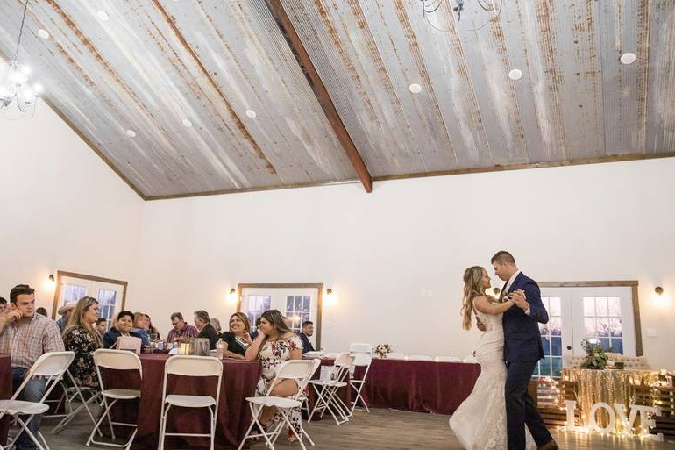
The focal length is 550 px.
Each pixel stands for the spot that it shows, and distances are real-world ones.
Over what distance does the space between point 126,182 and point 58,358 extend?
9.26m

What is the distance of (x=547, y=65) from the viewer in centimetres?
769

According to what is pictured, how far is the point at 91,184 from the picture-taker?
11217mm

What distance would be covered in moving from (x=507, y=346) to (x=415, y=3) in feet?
15.4

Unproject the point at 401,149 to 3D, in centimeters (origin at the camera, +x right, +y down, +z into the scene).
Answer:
(112, -134, 980)

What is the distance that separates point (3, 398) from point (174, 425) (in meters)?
1.33

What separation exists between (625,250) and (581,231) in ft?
2.26

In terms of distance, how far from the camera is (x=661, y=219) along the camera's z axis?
8817 millimetres

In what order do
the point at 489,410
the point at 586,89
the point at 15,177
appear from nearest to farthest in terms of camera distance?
the point at 489,410, the point at 586,89, the point at 15,177

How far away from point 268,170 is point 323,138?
1750 millimetres

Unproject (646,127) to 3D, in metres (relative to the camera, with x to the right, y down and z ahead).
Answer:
(4.67, -1.48, 8.50)

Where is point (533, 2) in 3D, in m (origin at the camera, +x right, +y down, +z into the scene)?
(2.45, -2.79, 6.91)

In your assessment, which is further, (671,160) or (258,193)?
(258,193)

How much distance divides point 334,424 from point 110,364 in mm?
3029

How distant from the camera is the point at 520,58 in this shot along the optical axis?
7.66 m

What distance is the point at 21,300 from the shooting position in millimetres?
4082

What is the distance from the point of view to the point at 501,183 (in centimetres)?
980

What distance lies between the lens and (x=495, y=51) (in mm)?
7607

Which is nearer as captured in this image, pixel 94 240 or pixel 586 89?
pixel 586 89

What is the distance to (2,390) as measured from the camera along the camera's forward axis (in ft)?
12.1

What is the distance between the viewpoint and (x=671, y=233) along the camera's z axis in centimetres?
874

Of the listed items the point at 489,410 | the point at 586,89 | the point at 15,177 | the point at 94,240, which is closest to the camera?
the point at 489,410
